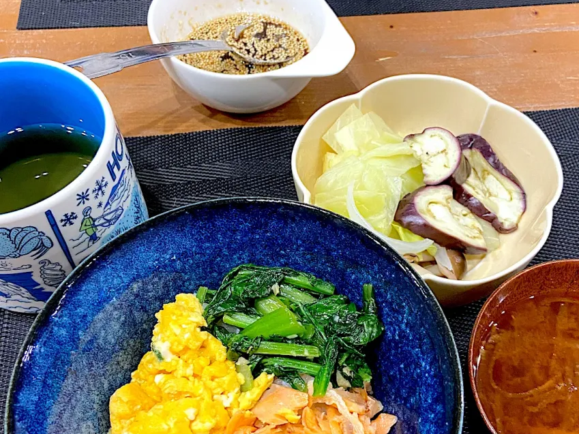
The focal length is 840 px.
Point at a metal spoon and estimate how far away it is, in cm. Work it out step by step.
Pixel: (161, 52)
Edges: (65, 62), (290, 56)
Apparent span = sqrt((290 - 65)**2 + (62 - 56)**2) = 225 px
Actual span ~ 12.7 cm
Distance from the camera = focal length * actual span / apparent span = 840 * 12.7 / 225 = 47.4 cm
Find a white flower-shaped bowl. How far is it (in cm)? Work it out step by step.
Pixel: (458, 118)
Edges: (346, 97), (550, 225)
Apparent span = sqrt((550 - 346)**2 + (225 - 97)**2) = 241 px
Actual span ~ 13.7 cm
Distance from the camera = focal length * actual span / apparent span = 840 * 13.7 / 241 = 47.8 cm
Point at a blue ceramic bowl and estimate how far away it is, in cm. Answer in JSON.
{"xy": [114, 348], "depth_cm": 37.4}
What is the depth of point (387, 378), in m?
0.378
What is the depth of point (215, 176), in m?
0.503
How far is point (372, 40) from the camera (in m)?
0.573
